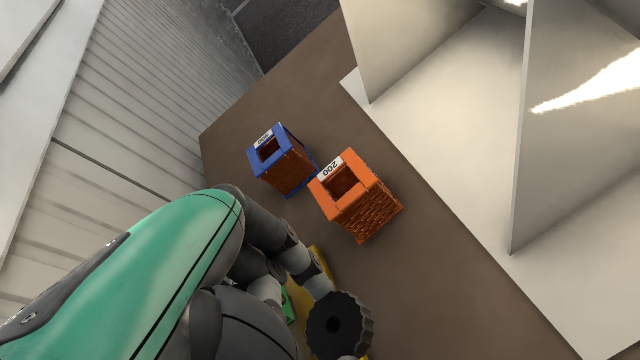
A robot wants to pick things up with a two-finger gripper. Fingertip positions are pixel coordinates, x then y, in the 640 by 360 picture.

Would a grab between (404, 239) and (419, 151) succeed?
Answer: No

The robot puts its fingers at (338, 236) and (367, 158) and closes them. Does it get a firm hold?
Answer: Yes

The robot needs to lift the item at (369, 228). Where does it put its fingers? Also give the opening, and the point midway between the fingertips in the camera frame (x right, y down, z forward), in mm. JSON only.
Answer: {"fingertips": [[326, 221], [385, 168]], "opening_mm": 80, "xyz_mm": [36, 16, 361]}

